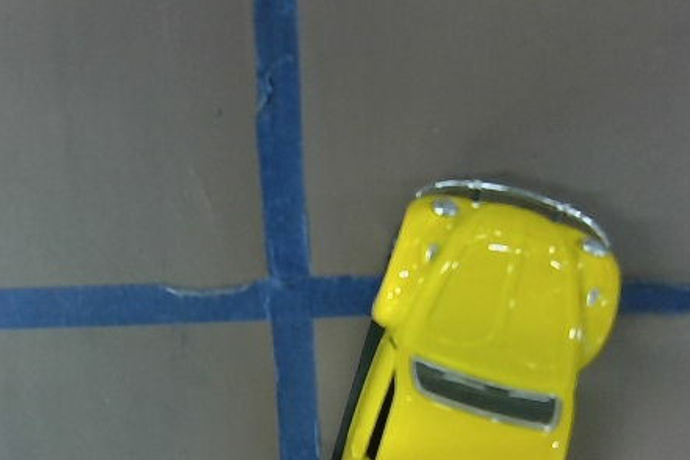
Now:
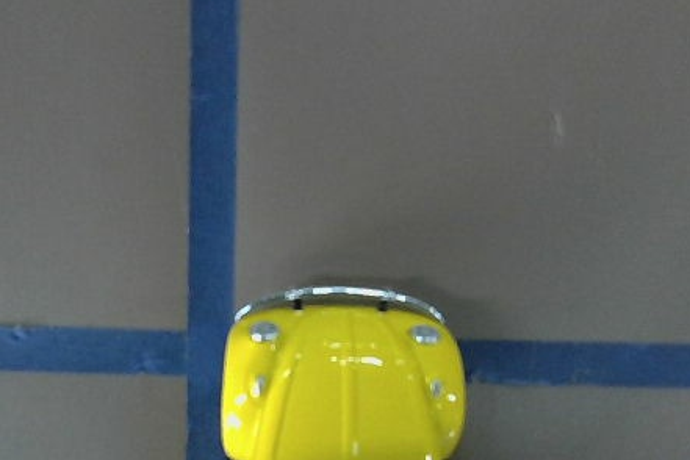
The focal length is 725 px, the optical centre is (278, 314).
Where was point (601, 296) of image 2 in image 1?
out of view
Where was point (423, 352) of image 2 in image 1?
moved
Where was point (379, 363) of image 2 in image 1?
moved
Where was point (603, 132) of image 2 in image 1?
out of view
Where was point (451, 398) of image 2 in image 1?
moved
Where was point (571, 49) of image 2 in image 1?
out of view
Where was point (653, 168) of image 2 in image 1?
out of view
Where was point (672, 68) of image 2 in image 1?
out of view
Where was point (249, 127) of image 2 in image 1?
out of view
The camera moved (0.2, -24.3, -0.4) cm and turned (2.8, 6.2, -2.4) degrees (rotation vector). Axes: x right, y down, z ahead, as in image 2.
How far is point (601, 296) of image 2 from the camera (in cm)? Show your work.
In image 1: out of view, so can't triangulate
Depth: about 16.1 cm
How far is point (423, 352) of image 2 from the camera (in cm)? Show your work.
In image 1: it moved, so can't triangulate
Depth: about 13.6 cm
